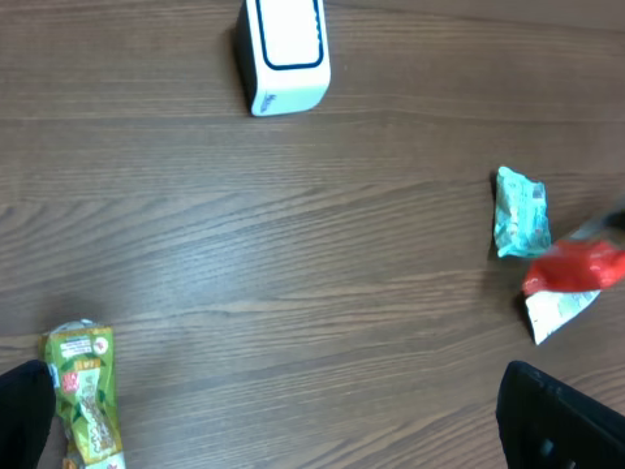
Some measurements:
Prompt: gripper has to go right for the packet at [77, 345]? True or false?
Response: false

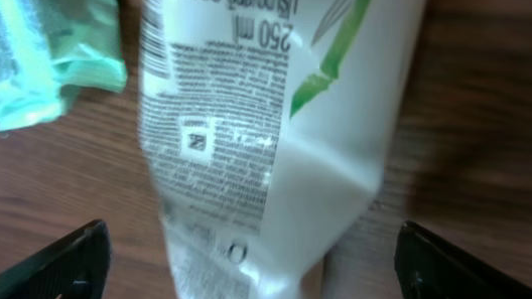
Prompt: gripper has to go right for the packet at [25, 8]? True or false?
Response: false

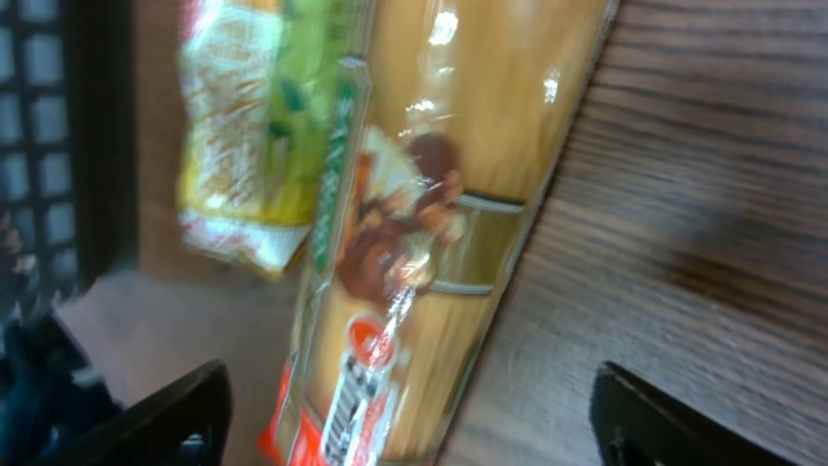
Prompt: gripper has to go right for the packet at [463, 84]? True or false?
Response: true

